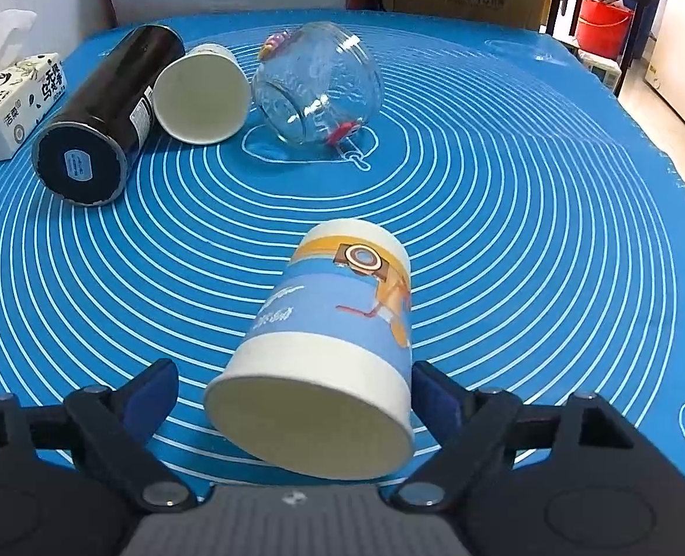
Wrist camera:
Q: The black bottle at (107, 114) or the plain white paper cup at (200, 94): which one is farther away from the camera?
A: The plain white paper cup.
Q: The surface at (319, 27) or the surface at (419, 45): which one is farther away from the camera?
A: The surface at (419, 45).
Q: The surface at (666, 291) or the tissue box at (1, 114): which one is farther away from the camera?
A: The tissue box at (1, 114).
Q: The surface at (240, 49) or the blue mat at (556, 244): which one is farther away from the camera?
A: The surface at (240, 49).
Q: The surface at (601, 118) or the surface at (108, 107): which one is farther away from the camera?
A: The surface at (601, 118).
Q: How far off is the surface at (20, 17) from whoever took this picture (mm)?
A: 280 mm.
